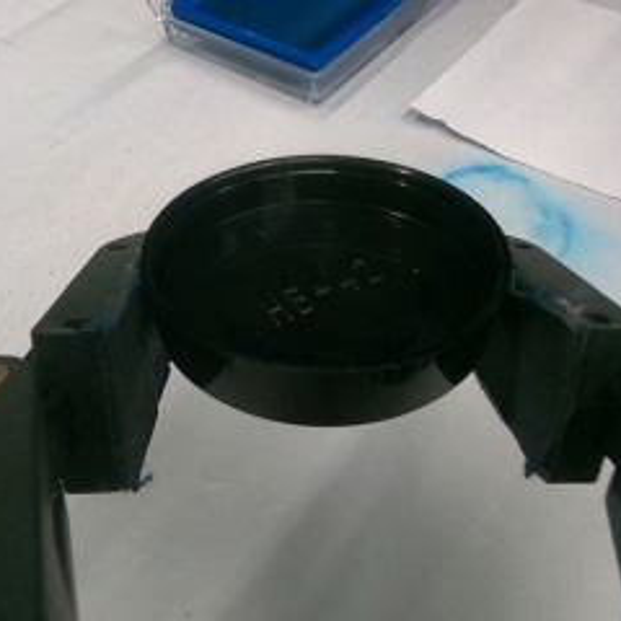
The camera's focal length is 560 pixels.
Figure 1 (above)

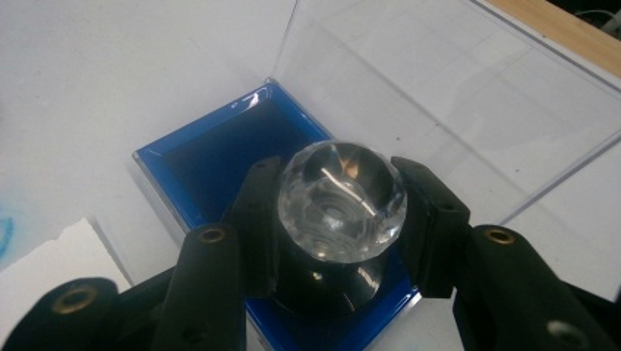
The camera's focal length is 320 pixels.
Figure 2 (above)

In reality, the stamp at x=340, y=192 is 3 centimeters wide.
